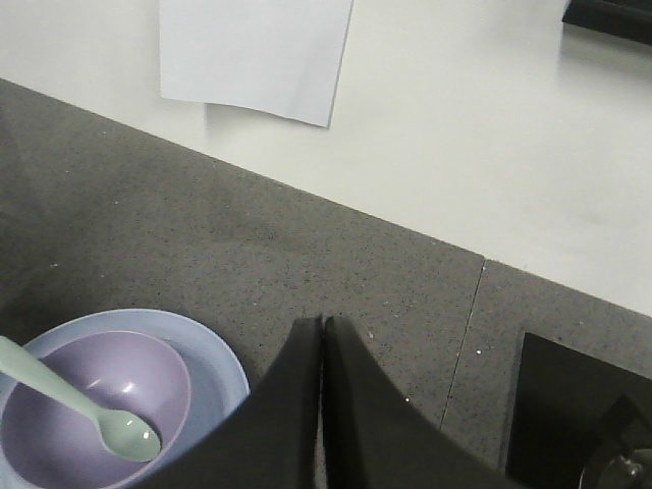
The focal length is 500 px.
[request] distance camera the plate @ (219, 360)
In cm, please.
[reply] 46
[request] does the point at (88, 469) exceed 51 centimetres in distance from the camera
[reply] No.
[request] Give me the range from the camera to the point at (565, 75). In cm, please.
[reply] 49
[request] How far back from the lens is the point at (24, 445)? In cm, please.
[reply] 38
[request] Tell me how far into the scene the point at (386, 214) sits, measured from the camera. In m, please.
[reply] 0.67
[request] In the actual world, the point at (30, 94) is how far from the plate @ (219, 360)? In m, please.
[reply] 0.63
